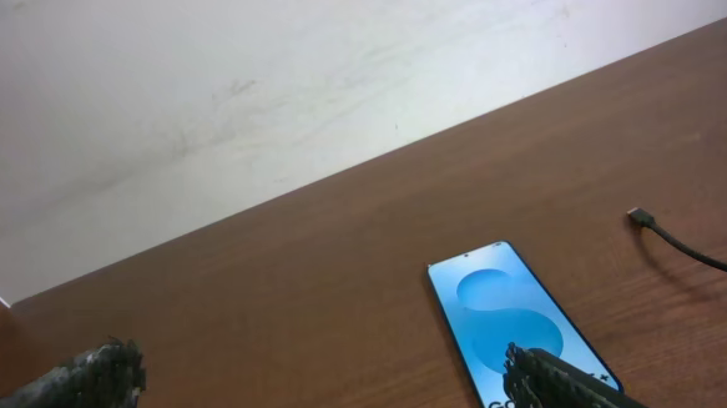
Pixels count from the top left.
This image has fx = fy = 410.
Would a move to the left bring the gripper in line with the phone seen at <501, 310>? no
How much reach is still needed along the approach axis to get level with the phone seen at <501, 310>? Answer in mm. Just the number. 167
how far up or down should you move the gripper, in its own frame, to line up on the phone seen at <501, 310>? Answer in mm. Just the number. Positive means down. 115
